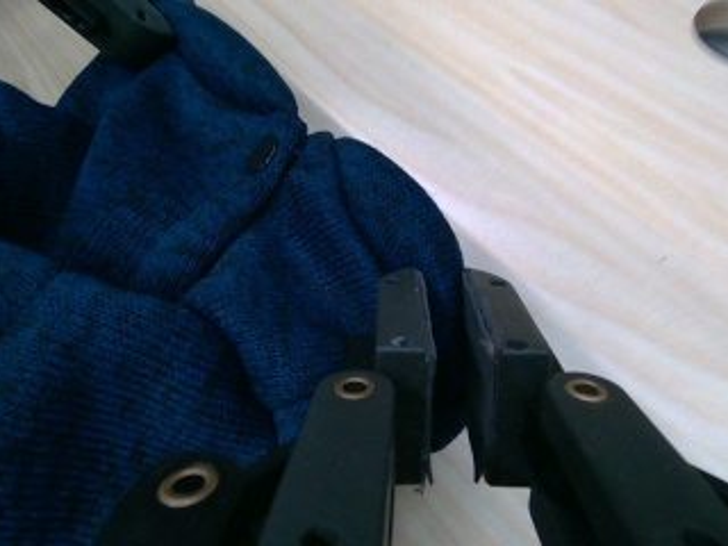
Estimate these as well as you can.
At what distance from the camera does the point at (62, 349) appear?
93 millimeters.
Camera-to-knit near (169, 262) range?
111 millimeters.
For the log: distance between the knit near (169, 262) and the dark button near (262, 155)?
35 millimeters.
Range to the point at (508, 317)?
81 millimeters.
